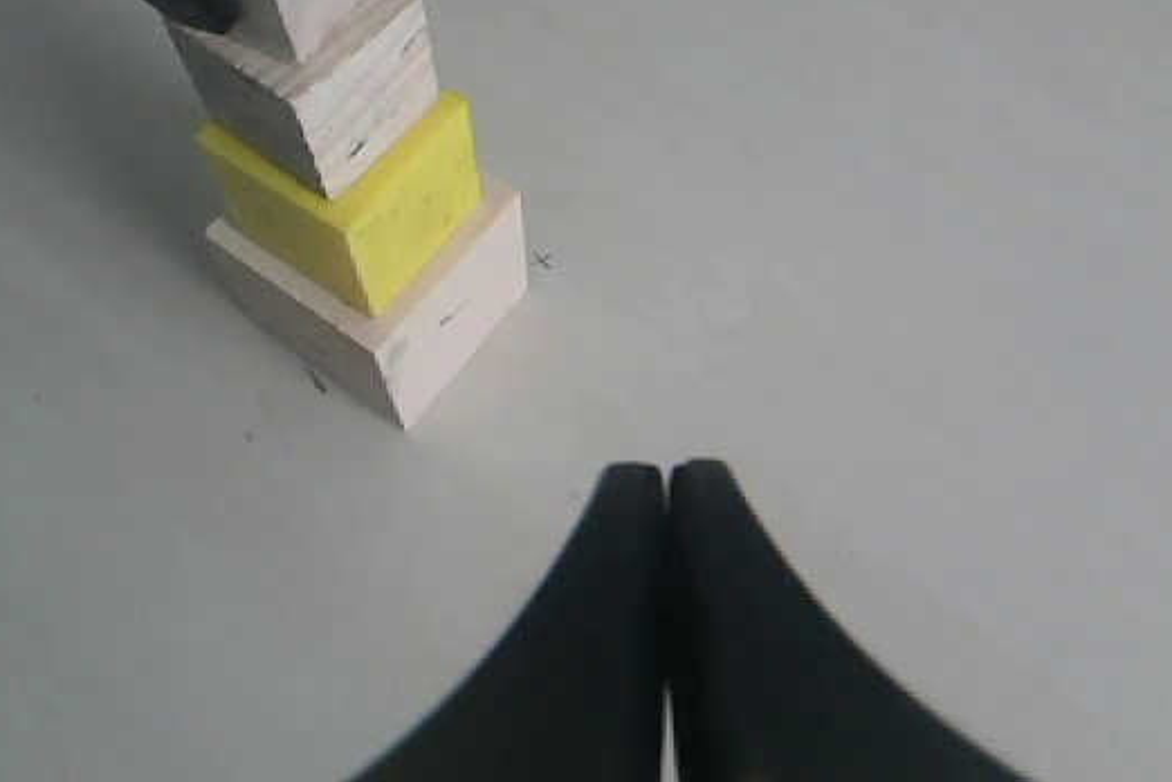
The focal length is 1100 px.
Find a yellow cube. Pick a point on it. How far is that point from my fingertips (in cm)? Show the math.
Where the fingertips would meet: pixel (666, 549), depth ≈ 12.0 cm
Yellow cube: pixel (364, 241), depth ≈ 34.6 cm
Ahead = object depth − fingertip depth = 34.6 − 12.0 = 22.6 cm
Right of the fingertips ≈ -9.1 cm
Down from the fingertips ≈ -3.3 cm
Distance = √(ahead² + right² + down²) = √(22.6² + (-9.1)² + (-3.3)²) = 24.6 cm
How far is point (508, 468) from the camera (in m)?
0.444
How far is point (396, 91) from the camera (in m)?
0.330
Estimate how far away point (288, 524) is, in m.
0.429
